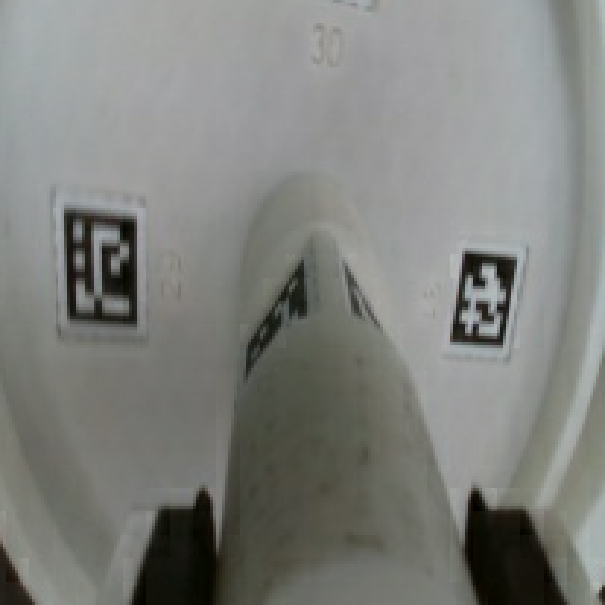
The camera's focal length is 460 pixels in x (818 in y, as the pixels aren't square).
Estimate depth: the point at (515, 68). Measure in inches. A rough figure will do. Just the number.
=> 6
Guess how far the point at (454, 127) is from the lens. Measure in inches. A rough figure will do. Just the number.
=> 6
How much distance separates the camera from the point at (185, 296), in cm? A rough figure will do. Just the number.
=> 15
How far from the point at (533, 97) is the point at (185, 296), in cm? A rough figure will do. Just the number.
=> 12
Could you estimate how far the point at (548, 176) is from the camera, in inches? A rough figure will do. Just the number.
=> 6
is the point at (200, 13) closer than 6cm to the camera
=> no
